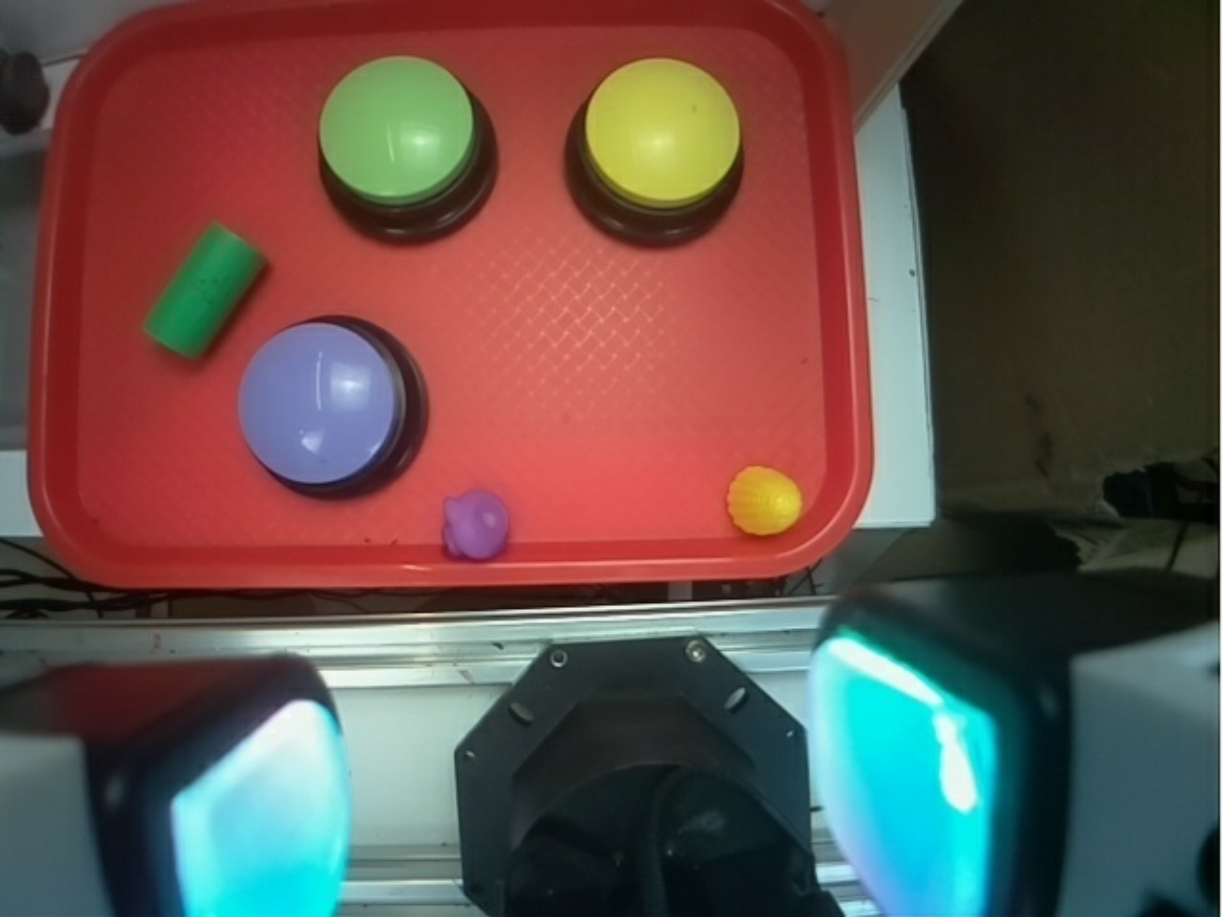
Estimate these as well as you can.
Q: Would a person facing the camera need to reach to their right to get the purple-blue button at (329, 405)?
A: yes
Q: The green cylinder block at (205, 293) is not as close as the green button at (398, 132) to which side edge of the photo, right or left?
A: right
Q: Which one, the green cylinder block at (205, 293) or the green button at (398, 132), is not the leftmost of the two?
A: the green button
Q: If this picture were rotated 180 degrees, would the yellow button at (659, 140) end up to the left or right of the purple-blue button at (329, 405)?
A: left
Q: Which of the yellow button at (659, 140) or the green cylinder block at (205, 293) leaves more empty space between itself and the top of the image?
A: the green cylinder block
